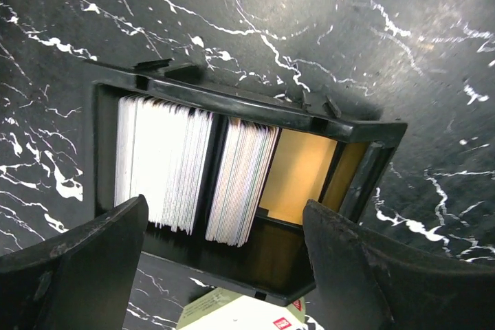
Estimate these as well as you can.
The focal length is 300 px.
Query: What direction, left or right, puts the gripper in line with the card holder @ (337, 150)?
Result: Confirmed: right.
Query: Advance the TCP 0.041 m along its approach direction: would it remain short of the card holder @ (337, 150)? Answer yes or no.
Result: yes
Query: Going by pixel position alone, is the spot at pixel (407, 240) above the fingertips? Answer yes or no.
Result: No.
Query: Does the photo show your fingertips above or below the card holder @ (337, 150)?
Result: In the photo, the fingertips are below the card holder @ (337, 150).
